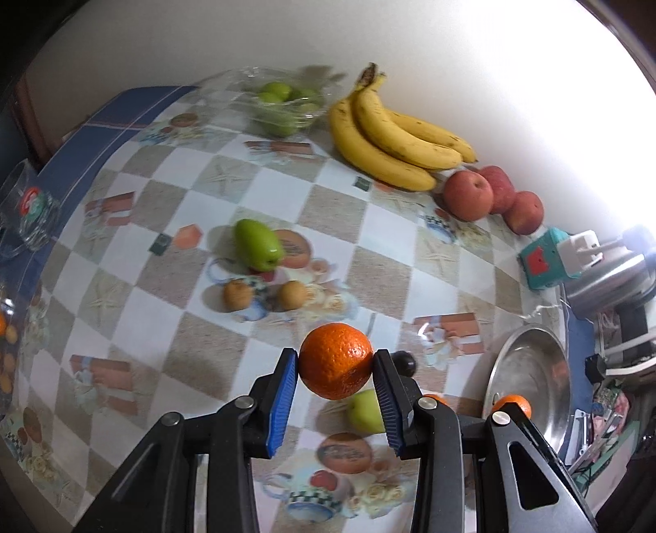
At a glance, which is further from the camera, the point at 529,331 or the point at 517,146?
the point at 517,146

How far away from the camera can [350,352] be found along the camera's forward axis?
0.372ft

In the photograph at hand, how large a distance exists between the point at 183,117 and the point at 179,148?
0.096 metres

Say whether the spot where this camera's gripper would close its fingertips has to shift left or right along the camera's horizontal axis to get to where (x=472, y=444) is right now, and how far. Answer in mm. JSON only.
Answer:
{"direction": "right", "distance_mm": 47}

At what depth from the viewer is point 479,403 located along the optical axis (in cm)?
23.1

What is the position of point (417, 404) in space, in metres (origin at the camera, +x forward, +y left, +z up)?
(0.076, -0.029, -0.039)

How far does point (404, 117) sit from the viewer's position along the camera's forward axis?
0.274 meters

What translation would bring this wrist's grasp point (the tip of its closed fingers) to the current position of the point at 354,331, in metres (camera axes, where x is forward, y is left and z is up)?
(-0.008, -0.011, 0.014)

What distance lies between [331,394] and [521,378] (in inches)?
11.91

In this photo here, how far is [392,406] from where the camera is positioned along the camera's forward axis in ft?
0.263

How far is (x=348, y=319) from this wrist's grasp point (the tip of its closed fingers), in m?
0.103

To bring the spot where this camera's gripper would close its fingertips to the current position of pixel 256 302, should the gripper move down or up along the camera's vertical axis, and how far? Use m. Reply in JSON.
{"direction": "up", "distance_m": 0.022}

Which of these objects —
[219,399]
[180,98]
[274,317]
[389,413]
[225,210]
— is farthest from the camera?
[180,98]

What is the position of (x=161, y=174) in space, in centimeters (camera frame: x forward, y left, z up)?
(23.4, 21.1, 14.0)

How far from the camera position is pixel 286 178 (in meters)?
0.269

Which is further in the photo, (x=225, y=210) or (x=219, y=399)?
(x=225, y=210)

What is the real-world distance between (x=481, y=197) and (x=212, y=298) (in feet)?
1.100

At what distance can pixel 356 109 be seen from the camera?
0.259m

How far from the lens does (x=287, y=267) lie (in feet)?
0.778

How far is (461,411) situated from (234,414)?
9.82 inches

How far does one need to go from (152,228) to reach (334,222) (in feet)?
0.662

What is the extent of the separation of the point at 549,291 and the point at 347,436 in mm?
421

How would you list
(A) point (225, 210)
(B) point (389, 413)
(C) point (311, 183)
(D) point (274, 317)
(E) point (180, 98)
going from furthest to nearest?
1. (E) point (180, 98)
2. (C) point (311, 183)
3. (A) point (225, 210)
4. (D) point (274, 317)
5. (B) point (389, 413)

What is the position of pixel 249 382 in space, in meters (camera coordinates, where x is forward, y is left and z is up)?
(0.194, 0.069, -0.079)

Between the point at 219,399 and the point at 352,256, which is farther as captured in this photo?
the point at 352,256

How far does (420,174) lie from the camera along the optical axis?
0.286 m

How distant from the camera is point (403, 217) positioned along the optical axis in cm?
28.6
